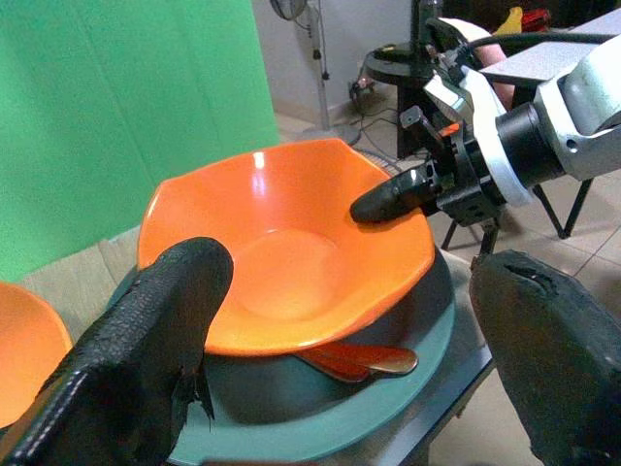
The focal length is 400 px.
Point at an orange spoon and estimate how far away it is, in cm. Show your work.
Pixel: (353, 359)
Edges: (301, 358), (415, 368)
Apparent size = sqrt((415 - 301)**2 + (368 - 358)**2) = 114 px
Actual size ~ 6.6 cm
Depth = focal length * actual size / apparent size = 400 * 6.6 / 114 = 23.2 cm
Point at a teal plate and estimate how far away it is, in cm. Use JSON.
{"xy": [290, 427], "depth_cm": 21.4}
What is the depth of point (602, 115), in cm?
18.1
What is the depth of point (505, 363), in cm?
8.7
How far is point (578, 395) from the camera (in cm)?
6.3
